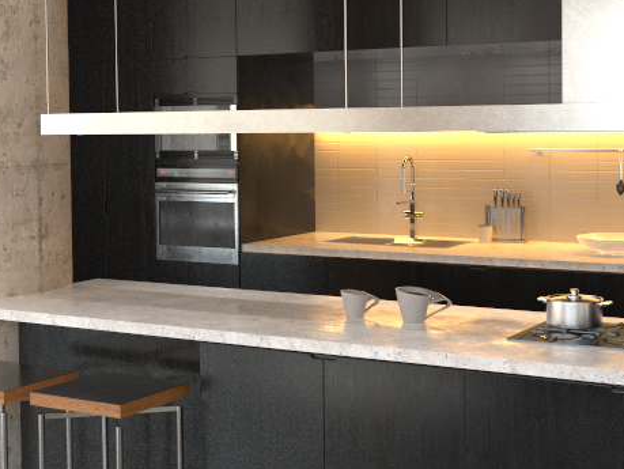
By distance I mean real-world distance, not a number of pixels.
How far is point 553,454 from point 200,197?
14.2 feet

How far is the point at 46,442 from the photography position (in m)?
5.55

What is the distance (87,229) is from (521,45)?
10.8 feet

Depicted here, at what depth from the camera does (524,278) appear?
22.6 feet

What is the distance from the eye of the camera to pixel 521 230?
307 inches

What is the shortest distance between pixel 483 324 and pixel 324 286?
9.38 feet

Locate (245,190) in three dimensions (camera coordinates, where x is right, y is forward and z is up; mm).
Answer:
(-436, 7862, 285)

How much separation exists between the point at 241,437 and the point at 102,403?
1.77ft

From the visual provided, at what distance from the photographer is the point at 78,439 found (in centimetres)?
545

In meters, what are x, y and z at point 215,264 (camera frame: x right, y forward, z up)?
(-0.64, 7.93, -0.20)

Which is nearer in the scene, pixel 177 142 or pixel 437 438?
pixel 437 438

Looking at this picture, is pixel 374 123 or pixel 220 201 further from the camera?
pixel 220 201

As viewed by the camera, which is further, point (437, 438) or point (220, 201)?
point (220, 201)

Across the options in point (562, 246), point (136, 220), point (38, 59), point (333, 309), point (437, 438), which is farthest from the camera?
point (136, 220)

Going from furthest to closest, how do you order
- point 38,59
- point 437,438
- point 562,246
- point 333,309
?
point 562,246, point 38,59, point 333,309, point 437,438

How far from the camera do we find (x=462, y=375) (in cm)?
413

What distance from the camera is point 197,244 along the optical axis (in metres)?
7.99

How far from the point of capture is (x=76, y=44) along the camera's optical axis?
8350mm

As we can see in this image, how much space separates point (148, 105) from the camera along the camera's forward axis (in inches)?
318

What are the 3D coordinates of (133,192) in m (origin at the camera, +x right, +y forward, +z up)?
(-1.22, 8.21, 0.29)

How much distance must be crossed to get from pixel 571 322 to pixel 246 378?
122 centimetres

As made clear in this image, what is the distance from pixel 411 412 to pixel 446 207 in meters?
4.06

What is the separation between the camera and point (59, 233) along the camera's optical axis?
19.0ft
